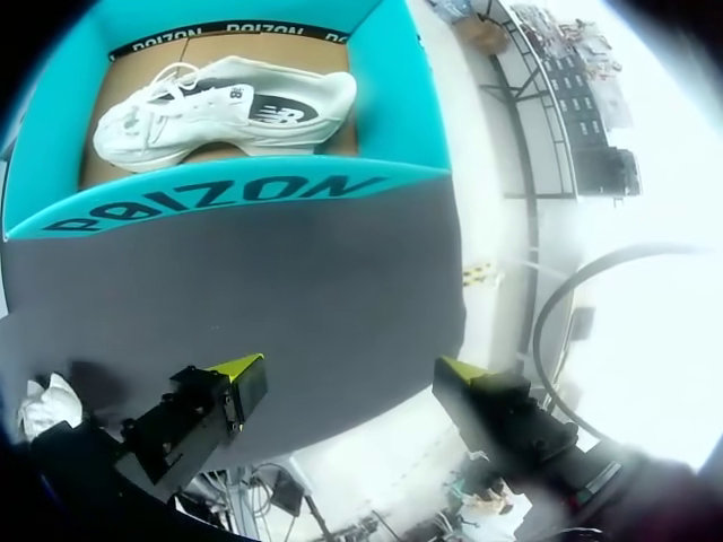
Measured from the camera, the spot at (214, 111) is 0.131 m away.
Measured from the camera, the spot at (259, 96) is 0.192 m away.
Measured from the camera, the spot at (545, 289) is 1.969 m away.
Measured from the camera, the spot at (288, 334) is 0.293 m away.
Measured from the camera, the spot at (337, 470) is 1.402 m away.
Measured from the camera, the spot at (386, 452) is 1.613 m away.
